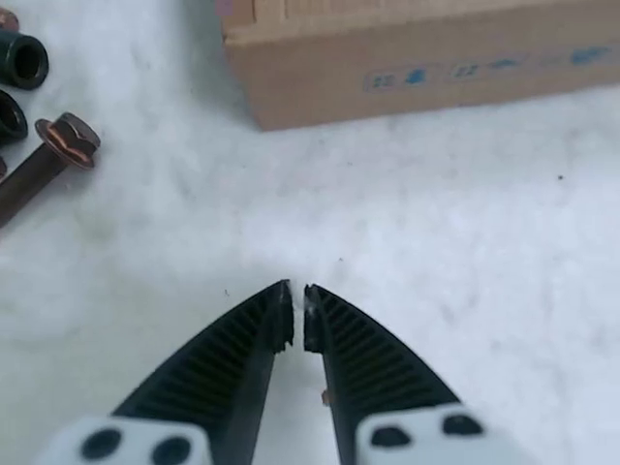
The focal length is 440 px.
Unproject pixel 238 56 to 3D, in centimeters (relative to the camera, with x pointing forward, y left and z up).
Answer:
(9.8, 1.8, 4.0)

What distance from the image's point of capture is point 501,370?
13.2 cm

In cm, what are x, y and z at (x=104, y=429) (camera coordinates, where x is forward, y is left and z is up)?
(7.5, 3.7, -3.4)

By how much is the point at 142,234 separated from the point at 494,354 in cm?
11.6

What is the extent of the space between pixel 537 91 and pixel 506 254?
2.03 inches

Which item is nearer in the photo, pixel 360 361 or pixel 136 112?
pixel 360 361

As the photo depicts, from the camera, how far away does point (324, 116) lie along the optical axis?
138mm

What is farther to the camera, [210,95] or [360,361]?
[210,95]

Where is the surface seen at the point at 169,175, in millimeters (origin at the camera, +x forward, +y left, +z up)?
(144, 49, 19)

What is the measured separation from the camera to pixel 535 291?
135mm

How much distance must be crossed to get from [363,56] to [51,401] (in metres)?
0.14

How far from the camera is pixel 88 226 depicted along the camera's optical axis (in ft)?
0.47

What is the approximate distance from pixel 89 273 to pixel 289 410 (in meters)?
0.08

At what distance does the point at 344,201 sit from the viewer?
0.14 metres

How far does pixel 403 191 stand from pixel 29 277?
125 millimetres

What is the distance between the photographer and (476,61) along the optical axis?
0.370 feet

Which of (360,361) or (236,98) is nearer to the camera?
(360,361)

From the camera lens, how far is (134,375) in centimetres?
13.6

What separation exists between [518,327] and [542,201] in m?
0.04

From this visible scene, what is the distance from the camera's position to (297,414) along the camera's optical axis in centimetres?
13.0

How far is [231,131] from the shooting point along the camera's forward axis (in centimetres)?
14.5
